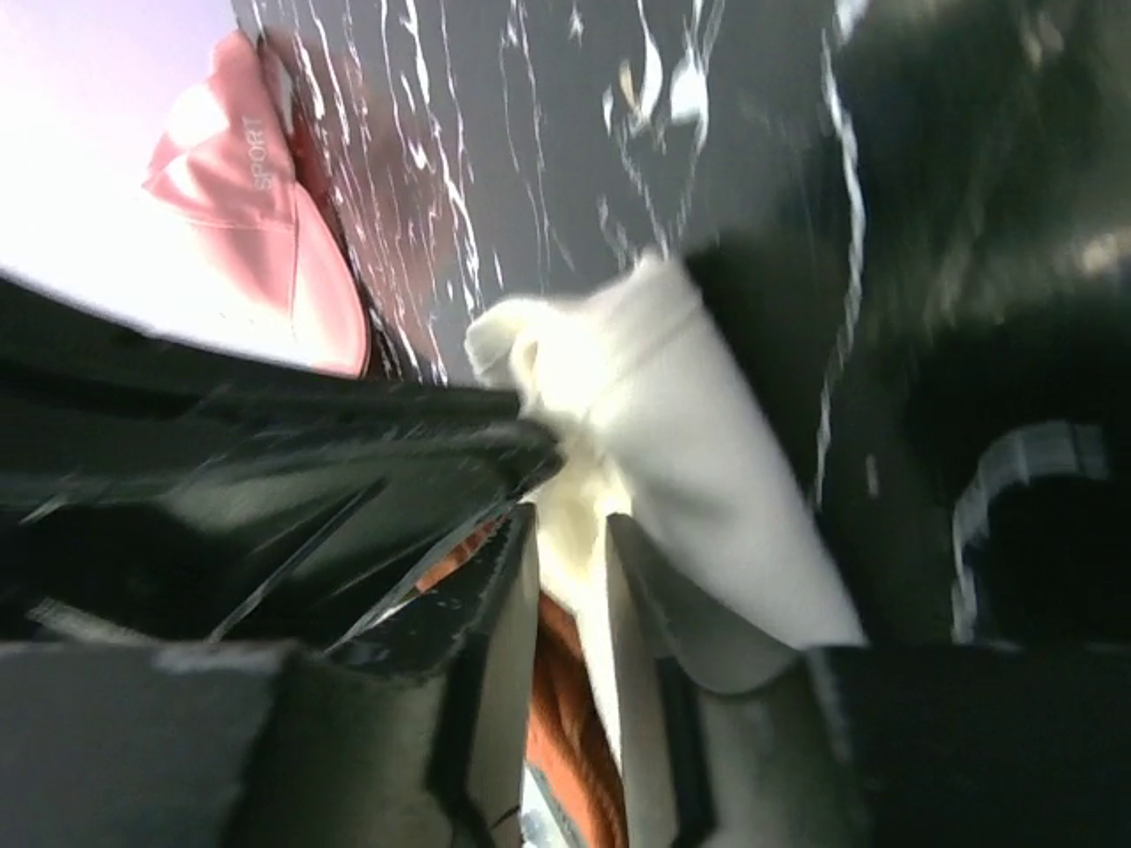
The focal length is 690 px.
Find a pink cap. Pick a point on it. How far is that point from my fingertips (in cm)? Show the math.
Where the fingertips would meet: at (564, 521), depth ≈ 14.9 cm
Pink cap: at (265, 264), depth ≈ 45.6 cm
Ahead = object depth - fingertip depth = 45.6 - 14.9 = 30.7 cm
Right of the fingertips ≈ -20.1 cm
Down from the fingertips ≈ -13.0 cm
Distance = sqrt(ahead^2 + right^2 + down^2) = sqrt(30.7^2 + (-20.1)^2 + (-13.0)^2) = 38.9 cm
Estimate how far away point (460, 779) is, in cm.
6.5
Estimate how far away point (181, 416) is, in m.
0.122
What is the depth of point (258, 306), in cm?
47.0
